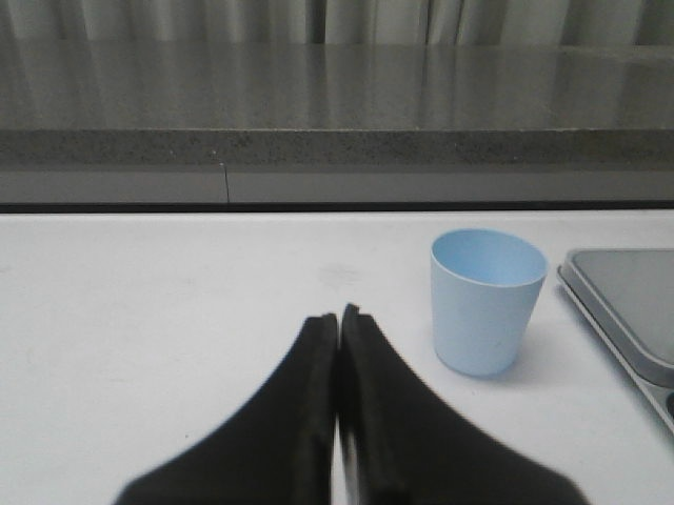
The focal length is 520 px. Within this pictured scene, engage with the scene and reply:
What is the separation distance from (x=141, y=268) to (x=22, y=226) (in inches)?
6.86

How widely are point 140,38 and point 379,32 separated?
1.689 feet

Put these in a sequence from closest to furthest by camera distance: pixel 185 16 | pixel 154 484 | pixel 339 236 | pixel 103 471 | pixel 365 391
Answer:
pixel 154 484 → pixel 365 391 → pixel 103 471 → pixel 339 236 → pixel 185 16

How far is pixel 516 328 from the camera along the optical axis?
341mm

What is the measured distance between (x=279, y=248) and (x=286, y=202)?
93mm

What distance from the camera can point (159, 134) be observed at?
21.14 inches

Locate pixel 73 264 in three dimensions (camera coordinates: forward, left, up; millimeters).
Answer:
(486, 247, -33)

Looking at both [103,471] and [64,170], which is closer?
[103,471]

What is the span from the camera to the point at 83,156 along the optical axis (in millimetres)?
547

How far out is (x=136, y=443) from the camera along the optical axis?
1.008 feet

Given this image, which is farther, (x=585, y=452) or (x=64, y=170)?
(x=64, y=170)

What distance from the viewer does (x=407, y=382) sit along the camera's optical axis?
0.087 metres

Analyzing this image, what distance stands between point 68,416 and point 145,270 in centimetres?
17.2

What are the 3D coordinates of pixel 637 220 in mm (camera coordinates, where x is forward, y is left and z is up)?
(583, -336, 10)

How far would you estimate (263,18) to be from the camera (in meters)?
1.110

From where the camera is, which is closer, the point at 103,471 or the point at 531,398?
the point at 103,471

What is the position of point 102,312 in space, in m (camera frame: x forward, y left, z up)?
(0.420, 0.190, -0.068)

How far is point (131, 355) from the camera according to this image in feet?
1.233

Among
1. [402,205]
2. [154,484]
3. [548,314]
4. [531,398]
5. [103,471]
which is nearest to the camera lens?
[154,484]

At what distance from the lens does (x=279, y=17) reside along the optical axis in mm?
1105

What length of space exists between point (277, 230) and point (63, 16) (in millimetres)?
865

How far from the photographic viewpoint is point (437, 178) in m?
0.588

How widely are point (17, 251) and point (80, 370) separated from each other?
8.30 inches
